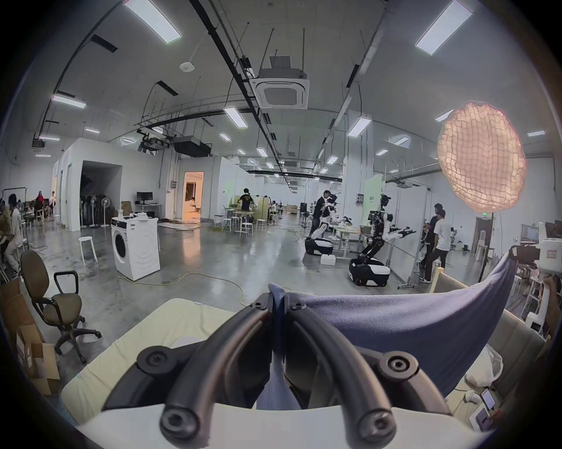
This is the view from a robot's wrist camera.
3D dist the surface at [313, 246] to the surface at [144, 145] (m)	7.6
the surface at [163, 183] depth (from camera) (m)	5.9
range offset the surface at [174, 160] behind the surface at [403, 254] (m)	3.5
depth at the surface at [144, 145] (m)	4.9
